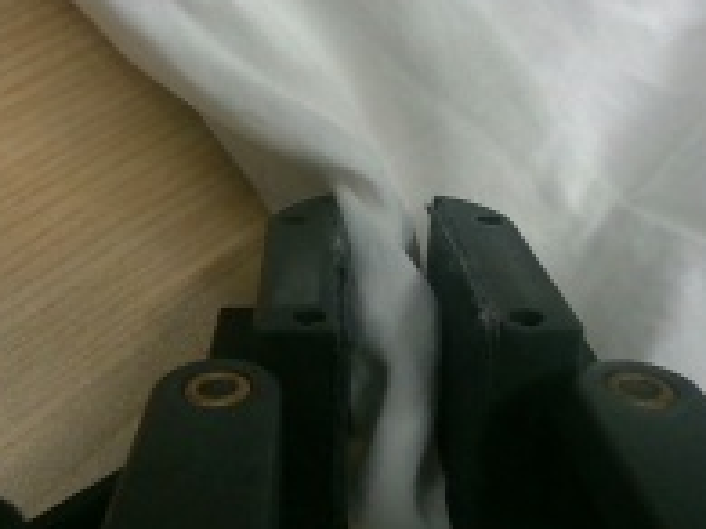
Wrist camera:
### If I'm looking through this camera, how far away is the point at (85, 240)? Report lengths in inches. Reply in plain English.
Approximately 4.5 inches.

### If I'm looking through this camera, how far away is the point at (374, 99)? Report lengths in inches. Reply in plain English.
Approximately 4.5 inches.

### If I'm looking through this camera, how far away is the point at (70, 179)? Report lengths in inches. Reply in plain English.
Approximately 4.7 inches.

